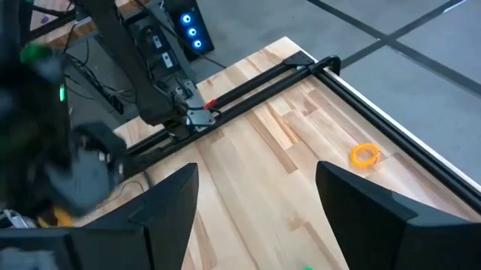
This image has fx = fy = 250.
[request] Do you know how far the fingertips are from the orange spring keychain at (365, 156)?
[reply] 431 millimeters
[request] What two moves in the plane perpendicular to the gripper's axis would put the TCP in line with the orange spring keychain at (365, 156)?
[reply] 233 millimeters right, 151 millimeters down
